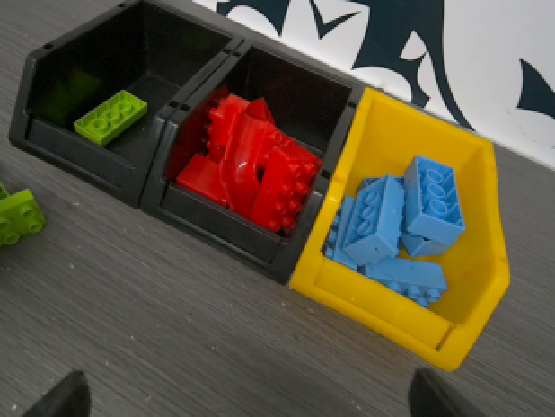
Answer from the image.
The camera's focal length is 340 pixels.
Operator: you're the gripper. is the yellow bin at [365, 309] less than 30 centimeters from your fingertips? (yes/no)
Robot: yes
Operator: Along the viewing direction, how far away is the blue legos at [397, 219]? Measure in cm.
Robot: 23.4 centimeters
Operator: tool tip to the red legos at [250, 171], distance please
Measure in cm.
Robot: 17.5 centimeters
